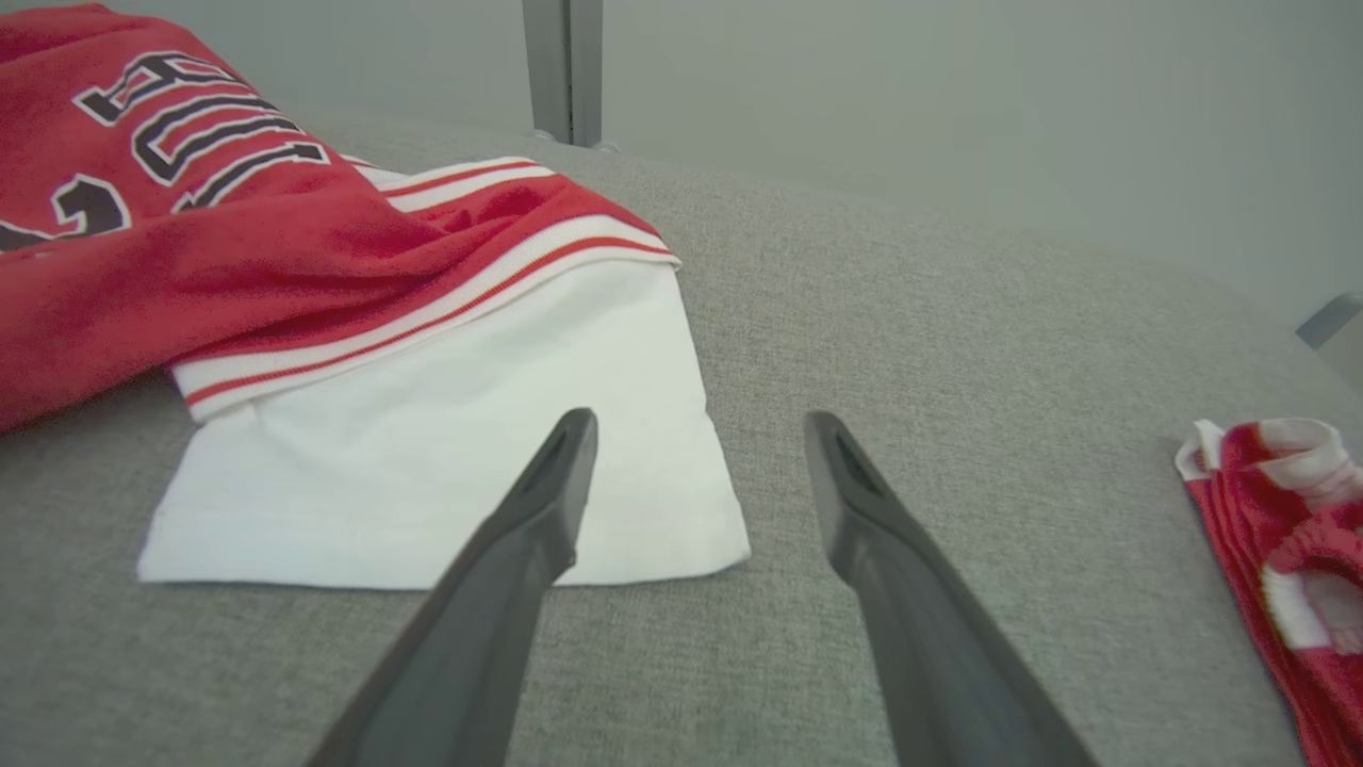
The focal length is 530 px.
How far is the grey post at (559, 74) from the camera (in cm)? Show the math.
Physical size ≈ 7.7 cm
Edge pixels: (528, 74), (602, 74)
Size in pixels = 602 − 528 = 74 px
Distance from the camera = focal length × physical size ÷ size in pixels = 530 × 7.7 ÷ 74 = 55.1 cm
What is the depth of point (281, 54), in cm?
53.9
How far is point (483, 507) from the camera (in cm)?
13.3
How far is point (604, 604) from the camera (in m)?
0.123
